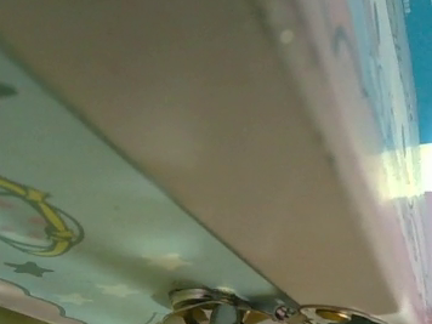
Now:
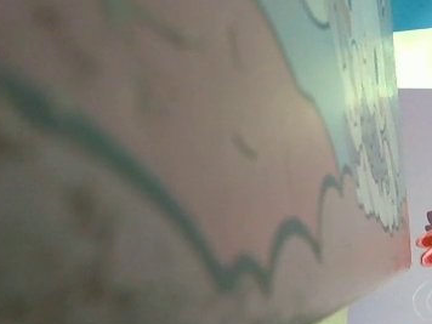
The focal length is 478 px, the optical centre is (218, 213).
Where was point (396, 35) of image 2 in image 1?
[422, 147]
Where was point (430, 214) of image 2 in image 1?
out of view
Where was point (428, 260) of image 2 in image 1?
out of view
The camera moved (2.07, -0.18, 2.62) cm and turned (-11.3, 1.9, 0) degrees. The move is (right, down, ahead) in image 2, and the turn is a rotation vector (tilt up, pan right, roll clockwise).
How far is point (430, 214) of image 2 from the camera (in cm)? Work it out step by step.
In image 1: out of view, so can't triangulate
Depth by eye ≈ 62.3 cm
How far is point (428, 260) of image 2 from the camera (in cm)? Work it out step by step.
In image 1: out of view, so can't triangulate
Depth by eye ≈ 61.1 cm
